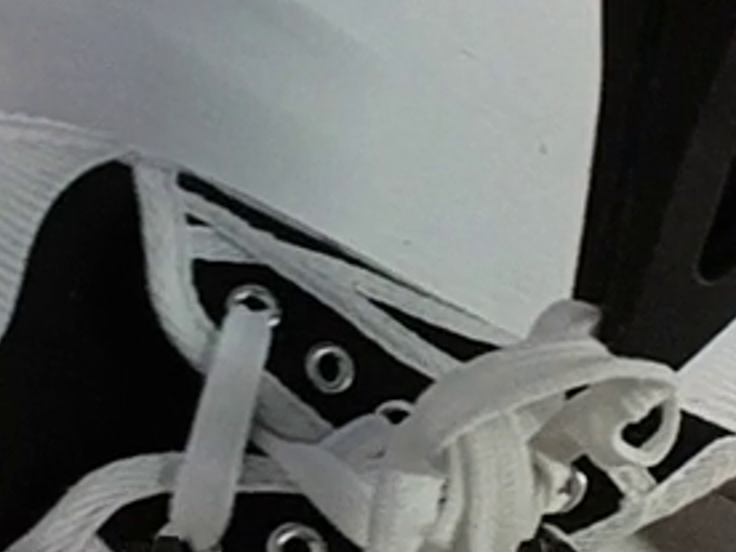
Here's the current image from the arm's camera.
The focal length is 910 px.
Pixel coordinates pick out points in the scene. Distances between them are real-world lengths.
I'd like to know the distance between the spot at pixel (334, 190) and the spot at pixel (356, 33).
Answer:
2 inches.
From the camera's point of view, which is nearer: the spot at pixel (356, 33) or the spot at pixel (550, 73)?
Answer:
The spot at pixel (356, 33).
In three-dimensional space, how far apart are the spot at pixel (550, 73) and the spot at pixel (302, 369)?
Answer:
7 inches.
